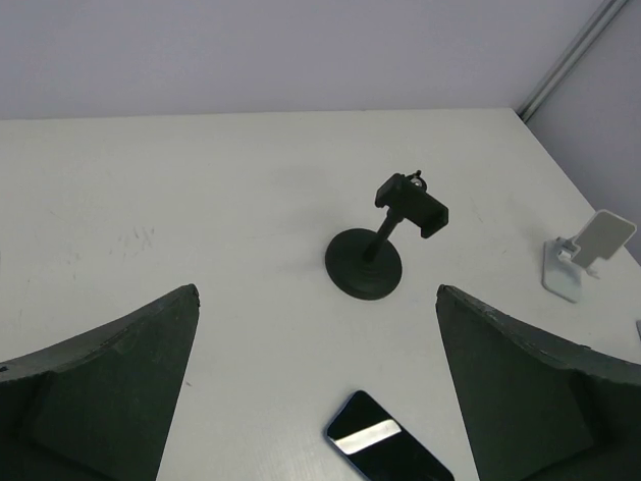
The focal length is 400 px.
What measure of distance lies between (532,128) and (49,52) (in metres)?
0.963

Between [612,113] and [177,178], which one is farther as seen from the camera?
[612,113]

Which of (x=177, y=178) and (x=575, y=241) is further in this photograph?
(x=575, y=241)

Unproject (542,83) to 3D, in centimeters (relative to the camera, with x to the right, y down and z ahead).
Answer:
(49.8, -35.3, 89.3)

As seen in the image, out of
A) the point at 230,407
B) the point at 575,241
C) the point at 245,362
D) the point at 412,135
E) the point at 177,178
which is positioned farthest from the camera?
the point at 412,135

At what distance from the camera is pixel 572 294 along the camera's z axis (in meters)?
0.641

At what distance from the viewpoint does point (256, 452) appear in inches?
15.98

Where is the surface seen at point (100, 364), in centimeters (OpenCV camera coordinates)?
(-4.7, 2.6, 8.3)

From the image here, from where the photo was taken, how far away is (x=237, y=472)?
0.392 metres

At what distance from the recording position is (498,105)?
0.916m

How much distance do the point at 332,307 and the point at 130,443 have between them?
433 mm

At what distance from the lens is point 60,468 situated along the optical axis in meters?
0.072

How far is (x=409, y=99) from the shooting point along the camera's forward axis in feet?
2.646

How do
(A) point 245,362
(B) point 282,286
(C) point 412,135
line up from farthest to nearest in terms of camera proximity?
(C) point 412,135
(B) point 282,286
(A) point 245,362

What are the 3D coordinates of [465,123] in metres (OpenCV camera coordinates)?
(0.306, -0.247, 0.847)

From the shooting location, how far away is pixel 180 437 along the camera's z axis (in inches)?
15.62

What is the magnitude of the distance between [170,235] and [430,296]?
36.7 cm

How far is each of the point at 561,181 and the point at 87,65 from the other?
34.08 inches

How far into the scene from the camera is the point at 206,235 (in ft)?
1.752

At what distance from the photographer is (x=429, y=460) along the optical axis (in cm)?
43.8

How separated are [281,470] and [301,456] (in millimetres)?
24

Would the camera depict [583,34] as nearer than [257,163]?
No

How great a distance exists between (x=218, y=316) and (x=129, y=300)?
103 millimetres
